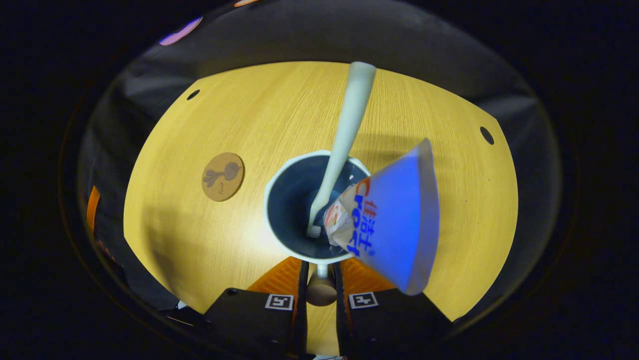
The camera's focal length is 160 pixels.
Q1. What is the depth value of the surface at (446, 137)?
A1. 9.0 in.

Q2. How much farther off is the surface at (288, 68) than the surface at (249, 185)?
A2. 4.0 in.

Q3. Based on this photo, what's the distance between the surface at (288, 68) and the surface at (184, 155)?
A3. 14.2 in.

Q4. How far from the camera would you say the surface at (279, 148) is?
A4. 9.2 in.

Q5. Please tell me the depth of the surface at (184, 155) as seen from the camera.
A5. 9.7 in.

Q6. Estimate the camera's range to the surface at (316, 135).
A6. 9.3 in.

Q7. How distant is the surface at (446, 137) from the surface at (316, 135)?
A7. 10.0 in.

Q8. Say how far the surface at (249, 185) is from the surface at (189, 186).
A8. 5.4 in.

